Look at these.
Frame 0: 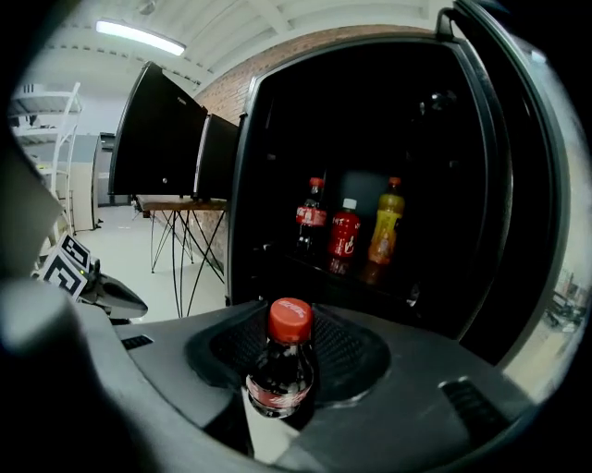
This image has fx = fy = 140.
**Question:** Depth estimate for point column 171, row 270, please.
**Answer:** Approx. 45.0 inches

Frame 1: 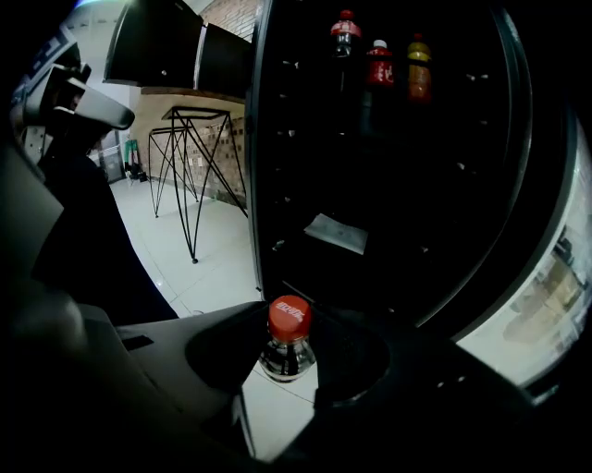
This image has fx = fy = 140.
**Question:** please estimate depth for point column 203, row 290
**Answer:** Approx. 20.1 inches

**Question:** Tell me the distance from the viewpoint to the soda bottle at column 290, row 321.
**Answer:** Approx. 3.3 inches

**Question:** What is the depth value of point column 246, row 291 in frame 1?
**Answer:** Approx. 21.2 inches

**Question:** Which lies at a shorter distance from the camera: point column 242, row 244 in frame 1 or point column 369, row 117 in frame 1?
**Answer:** Point column 369, row 117 in frame 1

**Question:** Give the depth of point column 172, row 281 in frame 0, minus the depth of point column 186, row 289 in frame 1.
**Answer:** 19.7 inches

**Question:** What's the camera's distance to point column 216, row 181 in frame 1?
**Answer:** Approx. 50.0 inches

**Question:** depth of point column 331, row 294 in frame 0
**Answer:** Approx. 9.4 inches

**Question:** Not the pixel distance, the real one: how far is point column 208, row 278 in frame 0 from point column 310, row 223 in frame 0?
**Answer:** Approx. 53.8 inches

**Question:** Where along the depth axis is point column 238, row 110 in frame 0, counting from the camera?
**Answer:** Approx. 38.8 inches

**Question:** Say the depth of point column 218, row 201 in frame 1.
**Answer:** Approx. 52.7 inches

